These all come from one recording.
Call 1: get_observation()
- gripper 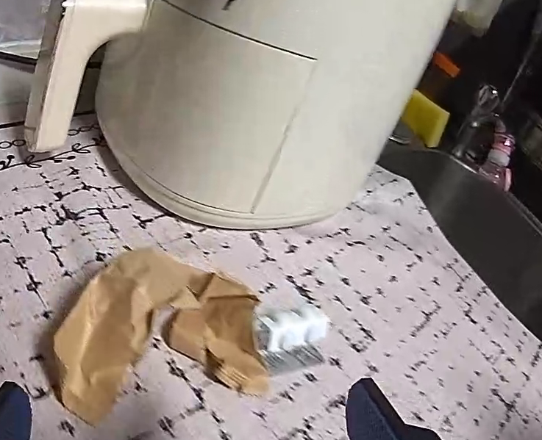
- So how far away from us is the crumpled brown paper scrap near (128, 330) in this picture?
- 7.2 in
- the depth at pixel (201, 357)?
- 8.7 in
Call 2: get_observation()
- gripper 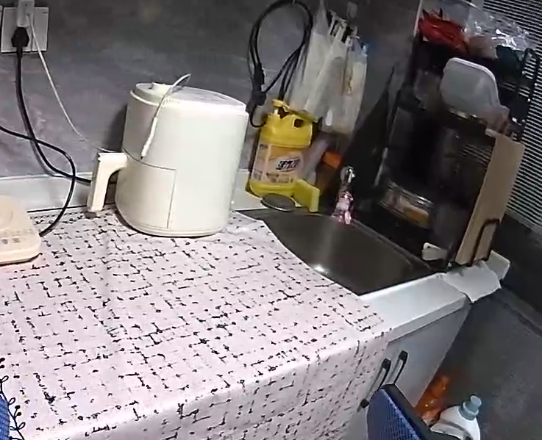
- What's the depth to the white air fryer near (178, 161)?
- 29.4 in
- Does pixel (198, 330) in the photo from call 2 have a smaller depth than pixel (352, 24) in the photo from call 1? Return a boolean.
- false
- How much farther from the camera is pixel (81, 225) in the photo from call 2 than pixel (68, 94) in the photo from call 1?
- 20.4 in
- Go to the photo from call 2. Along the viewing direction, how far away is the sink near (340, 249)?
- 45.6 in
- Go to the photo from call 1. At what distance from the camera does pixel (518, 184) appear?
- 26.1 in
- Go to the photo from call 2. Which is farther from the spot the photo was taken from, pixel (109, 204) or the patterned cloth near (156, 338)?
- pixel (109, 204)
